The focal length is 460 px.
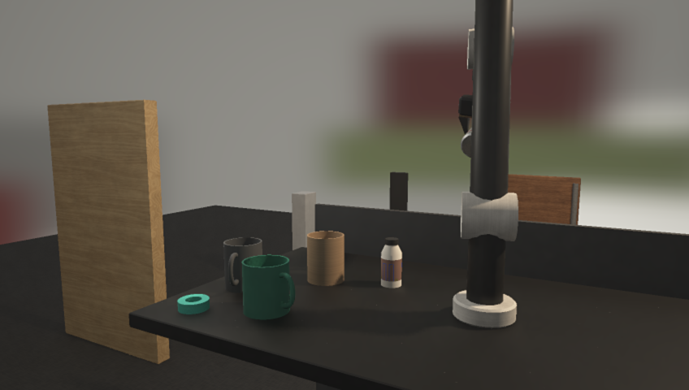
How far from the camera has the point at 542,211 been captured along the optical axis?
253.5cm

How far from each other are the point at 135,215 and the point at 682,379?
2.059 meters

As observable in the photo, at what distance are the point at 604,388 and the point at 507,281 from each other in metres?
0.460

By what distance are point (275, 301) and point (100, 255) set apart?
178.3cm

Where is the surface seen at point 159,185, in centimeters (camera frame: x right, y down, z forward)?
(-84.6, -4.3, 209.5)

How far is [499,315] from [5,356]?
2.466 meters

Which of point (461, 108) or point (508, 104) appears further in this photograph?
point (461, 108)

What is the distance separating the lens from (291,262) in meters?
1.238

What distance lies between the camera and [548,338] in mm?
773

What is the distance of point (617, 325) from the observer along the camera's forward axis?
0.826 metres

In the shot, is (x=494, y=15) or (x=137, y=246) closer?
(x=494, y=15)

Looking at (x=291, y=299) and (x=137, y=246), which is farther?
(x=137, y=246)

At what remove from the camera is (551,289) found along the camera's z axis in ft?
3.338

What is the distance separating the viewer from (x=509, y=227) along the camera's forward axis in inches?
31.27

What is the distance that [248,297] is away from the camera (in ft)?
2.805

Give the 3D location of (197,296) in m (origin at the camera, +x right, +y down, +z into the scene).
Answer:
(-0.294, 0.204, 0.918)

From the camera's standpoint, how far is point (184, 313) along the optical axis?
876 millimetres
